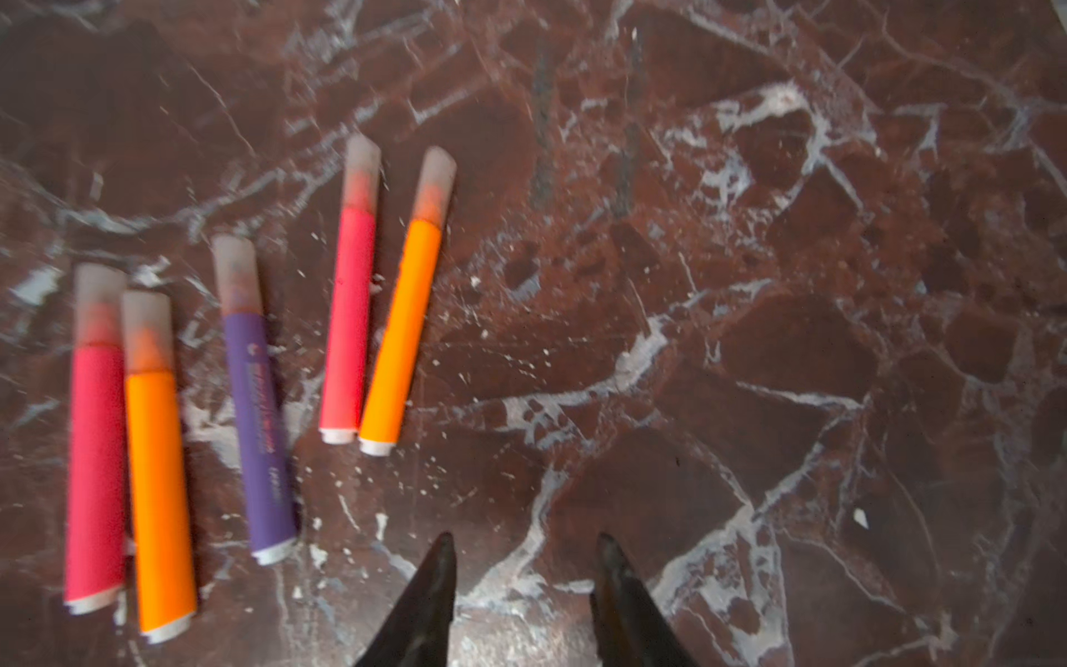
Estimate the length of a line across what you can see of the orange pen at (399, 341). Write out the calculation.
Real span ≈ 13.4 cm
Opposite edges: (373, 455), (444, 151)
Span in pixels = sqrt((444 - 373)^2 + (455 - 151)^2) = 312 px
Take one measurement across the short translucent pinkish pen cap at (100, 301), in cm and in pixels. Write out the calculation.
Real span ≈ 3.5 cm
Opposite edges: (100, 264), (100, 344)
Span in pixels = 344 - 264 = 80 px
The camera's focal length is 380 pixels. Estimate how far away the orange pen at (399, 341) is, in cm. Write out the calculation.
Depth = focal length * real span / span in pixels = 380 * 13.4 / 312 = 16.3 cm
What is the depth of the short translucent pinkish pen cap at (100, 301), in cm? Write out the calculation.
Depth = focal length * real span / span in pixels = 380 * 3.5 / 80 = 16.6 cm
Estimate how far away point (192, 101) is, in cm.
19.8
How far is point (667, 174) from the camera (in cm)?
19.3
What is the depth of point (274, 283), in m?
0.18
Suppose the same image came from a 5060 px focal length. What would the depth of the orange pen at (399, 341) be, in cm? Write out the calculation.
Depth = focal length * real span / span in pixels = 5060 * 13.4 / 312 = 217.3 cm
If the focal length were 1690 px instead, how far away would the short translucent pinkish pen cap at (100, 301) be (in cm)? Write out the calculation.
Depth = focal length * real span / span in pixels = 1690 * 3.5 / 80 = 73.9 cm
